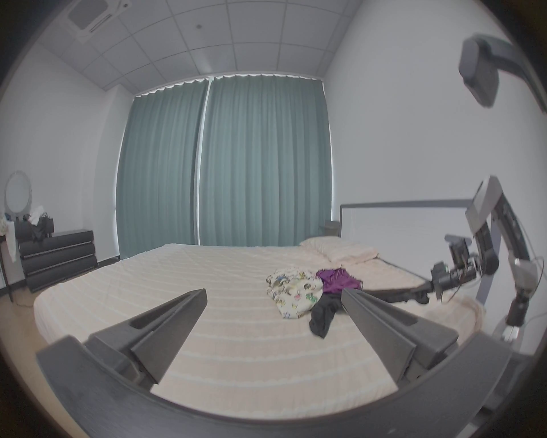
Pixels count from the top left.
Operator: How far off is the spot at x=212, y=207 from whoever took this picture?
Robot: The spot at x=212, y=207 sits about 71.7 in away.
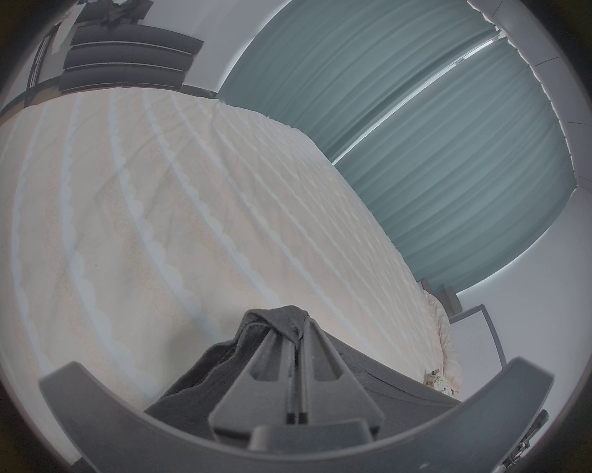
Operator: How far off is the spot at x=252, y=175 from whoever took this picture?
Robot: The spot at x=252, y=175 sits about 11.9 in away.
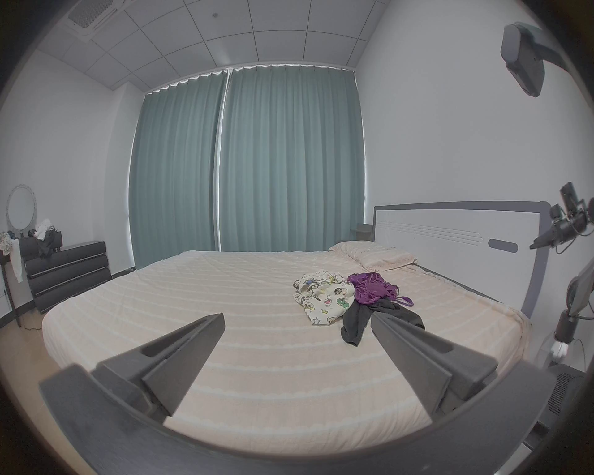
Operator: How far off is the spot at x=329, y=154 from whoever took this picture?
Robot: The spot at x=329, y=154 sits about 70.2 in away.
